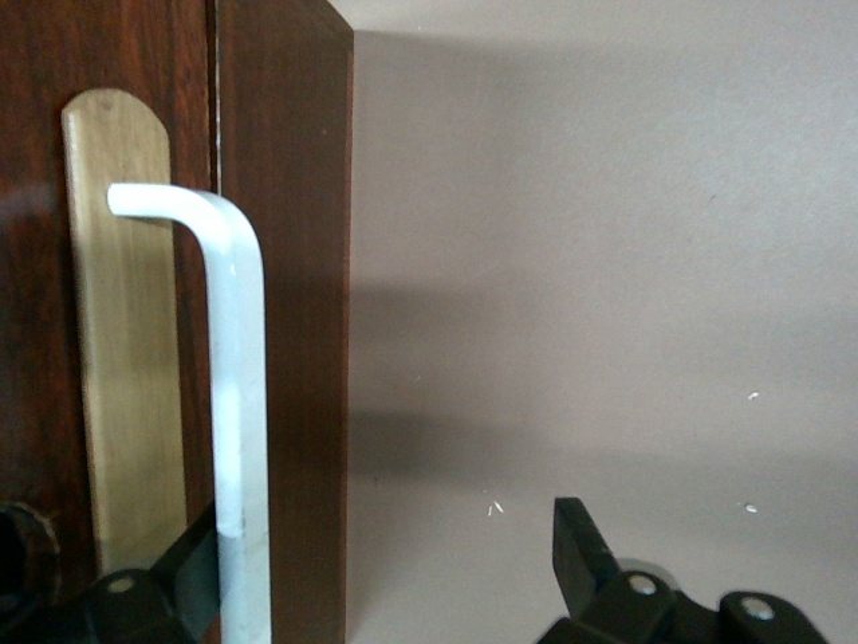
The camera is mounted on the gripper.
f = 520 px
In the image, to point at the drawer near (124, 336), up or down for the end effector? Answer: up
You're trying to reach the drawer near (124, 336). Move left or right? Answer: left
